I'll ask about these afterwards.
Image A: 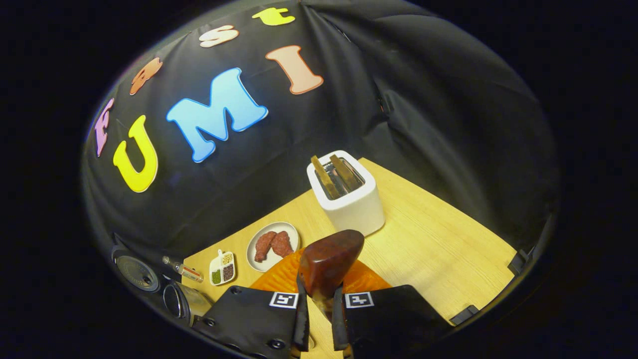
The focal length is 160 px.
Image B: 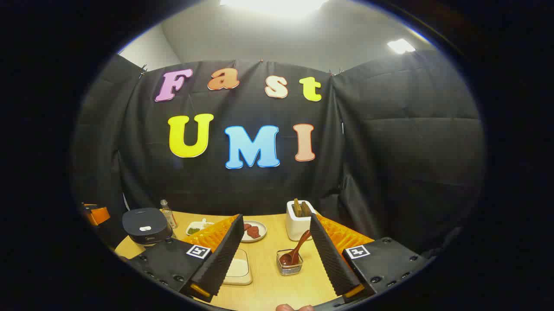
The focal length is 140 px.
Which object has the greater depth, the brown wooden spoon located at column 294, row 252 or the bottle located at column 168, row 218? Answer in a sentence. Between the brown wooden spoon located at column 294, row 252 and the bottle located at column 168, row 218, the object deeper in the scene is the bottle.
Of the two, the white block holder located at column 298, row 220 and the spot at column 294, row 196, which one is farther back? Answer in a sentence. In terms of distance to the camera, between the white block holder located at column 298, row 220 and the spot at column 294, row 196 the larger belongs to the spot at column 294, row 196.
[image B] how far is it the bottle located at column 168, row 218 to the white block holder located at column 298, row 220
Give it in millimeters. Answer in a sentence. A string stretched from the bottle located at column 168, row 218 to the white block holder located at column 298, row 220 would measure 688 millimetres.
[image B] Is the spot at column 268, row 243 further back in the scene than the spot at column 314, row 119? No.
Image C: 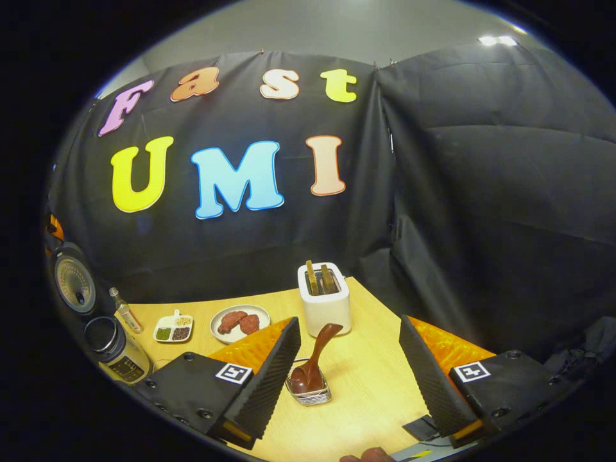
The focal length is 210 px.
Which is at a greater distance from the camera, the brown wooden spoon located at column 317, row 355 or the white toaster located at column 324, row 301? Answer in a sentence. In this photo, of the brown wooden spoon located at column 317, row 355 and the white toaster located at column 324, row 301, the more distant one is the white toaster.
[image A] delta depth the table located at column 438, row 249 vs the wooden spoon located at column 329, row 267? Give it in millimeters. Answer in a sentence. How much farther the table located at column 438, row 249 is than the wooden spoon located at column 329, row 267 from the camera: 178 millimetres.
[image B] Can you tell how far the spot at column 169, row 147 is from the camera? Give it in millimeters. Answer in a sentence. The depth of the spot at column 169, row 147 is 723 millimetres.
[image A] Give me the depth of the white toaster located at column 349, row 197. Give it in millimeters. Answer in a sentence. Seen from the camera, the white toaster located at column 349, row 197 lies at a depth of 297 millimetres.
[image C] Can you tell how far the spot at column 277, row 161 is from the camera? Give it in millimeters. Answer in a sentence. The depth at the spot at column 277, row 161 is 813 millimetres.
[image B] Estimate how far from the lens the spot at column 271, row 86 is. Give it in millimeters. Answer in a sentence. The range from the camera to the spot at column 271, row 86 is 930 millimetres.
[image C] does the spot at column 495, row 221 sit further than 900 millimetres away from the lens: No.
